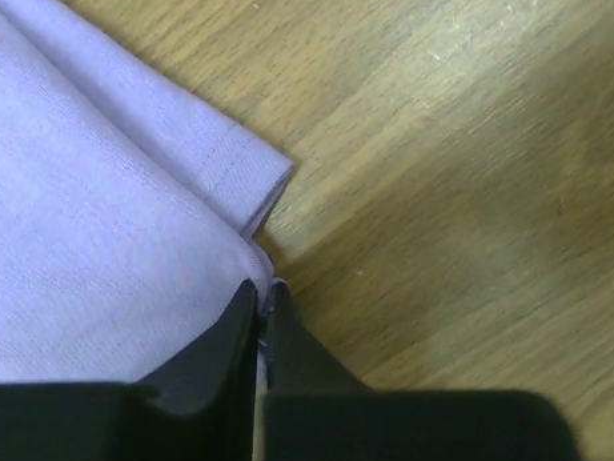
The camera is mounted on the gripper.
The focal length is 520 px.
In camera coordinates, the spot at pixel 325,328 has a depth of 15 centimeters.
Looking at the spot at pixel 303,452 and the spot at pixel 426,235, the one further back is the spot at pixel 426,235.
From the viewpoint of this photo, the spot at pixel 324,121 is 15 centimeters away.
